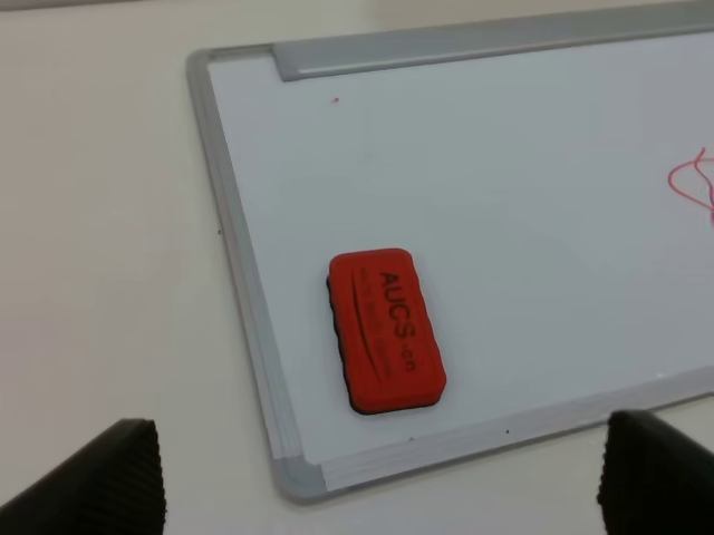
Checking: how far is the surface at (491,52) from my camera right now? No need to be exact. Close to 64 centimeters.
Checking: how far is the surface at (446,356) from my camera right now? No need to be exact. Close to 44 centimeters.
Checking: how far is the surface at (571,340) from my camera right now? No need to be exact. Close to 46 centimeters.
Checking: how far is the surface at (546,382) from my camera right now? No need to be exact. Close to 44 centimeters.
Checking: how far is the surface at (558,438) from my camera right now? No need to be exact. Close to 42 centimeters.
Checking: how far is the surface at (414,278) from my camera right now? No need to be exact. Close to 45 centimeters.
